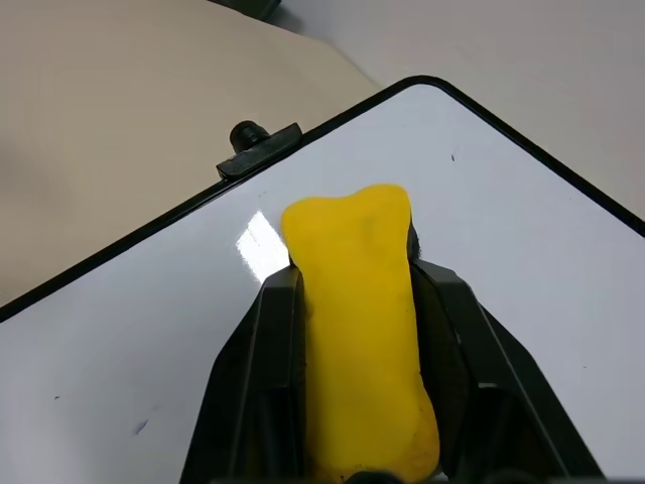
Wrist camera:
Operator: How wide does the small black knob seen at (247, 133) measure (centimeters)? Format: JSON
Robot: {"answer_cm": 1.2}
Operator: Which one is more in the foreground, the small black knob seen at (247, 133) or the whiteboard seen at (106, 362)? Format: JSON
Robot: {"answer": "whiteboard"}
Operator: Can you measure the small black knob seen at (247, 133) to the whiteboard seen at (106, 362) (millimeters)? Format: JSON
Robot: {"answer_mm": 87}
